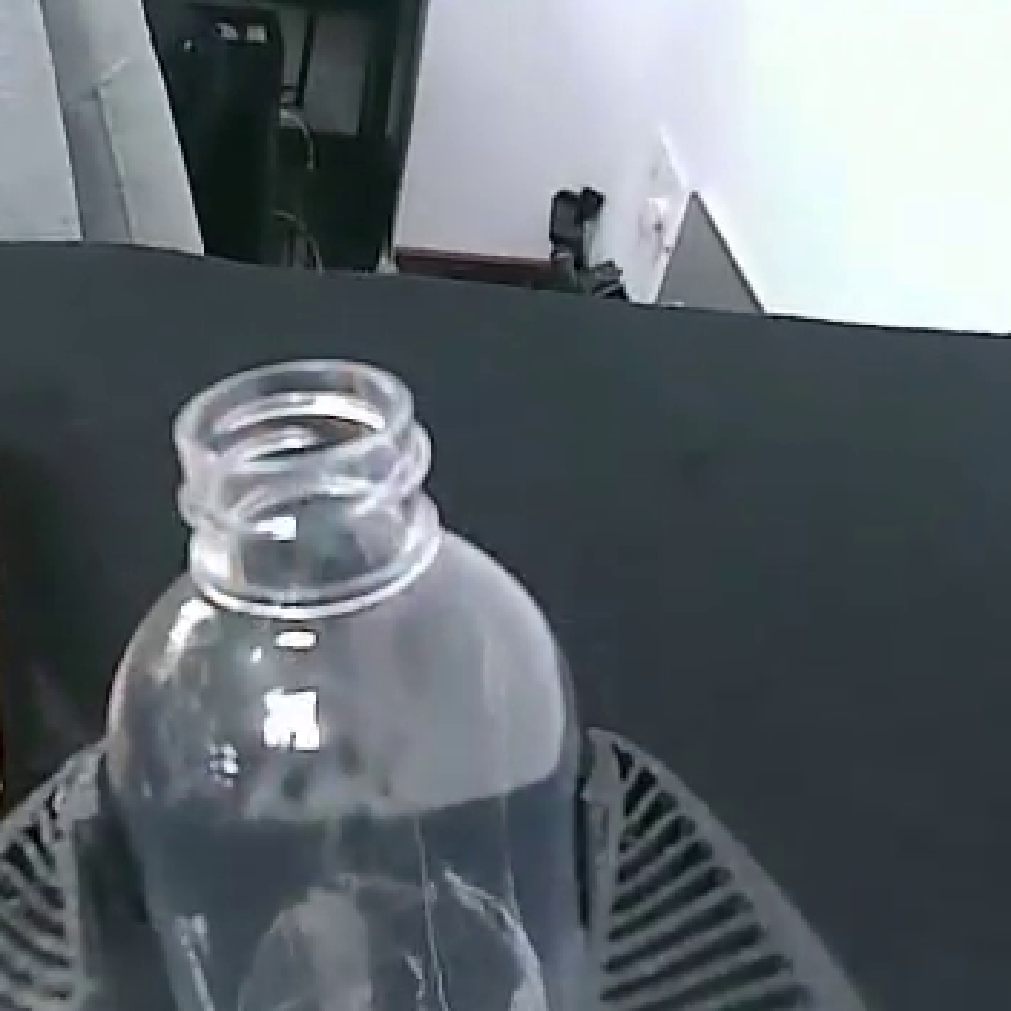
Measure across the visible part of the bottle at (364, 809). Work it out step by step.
Physical span ≈ 4.0 cm
Opposite edges: (128, 816), (579, 803)
Span in pixels = √((579 − 128)² + (816 − 803)²) = 451 px
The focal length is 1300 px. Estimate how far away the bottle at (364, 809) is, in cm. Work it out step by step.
Distance = focal length × physical span / span in pixels = 1300 × 4.0 / 451 = 11.5 cm
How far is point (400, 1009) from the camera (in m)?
0.118
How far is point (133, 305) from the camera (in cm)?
43.4
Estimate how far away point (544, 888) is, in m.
0.116
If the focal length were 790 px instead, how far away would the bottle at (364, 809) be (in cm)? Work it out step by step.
Distance = focal length × physical span / span in pixels = 790 × 4.0 / 451 = 7.0 cm
